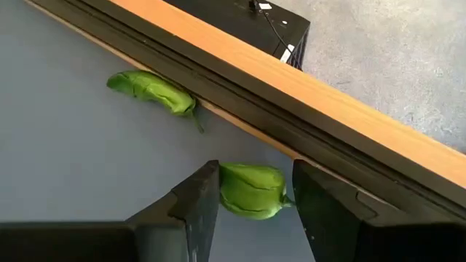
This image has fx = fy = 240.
1. Is the dark border rail at <306, 138> further left than the gripper is?
A. Yes
B. No
B.
